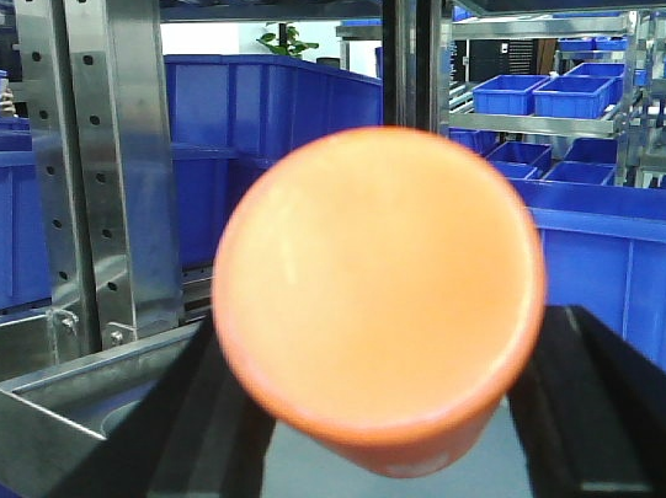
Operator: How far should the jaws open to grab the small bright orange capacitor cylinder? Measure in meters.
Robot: 0.044
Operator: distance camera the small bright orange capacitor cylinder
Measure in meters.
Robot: 0.080
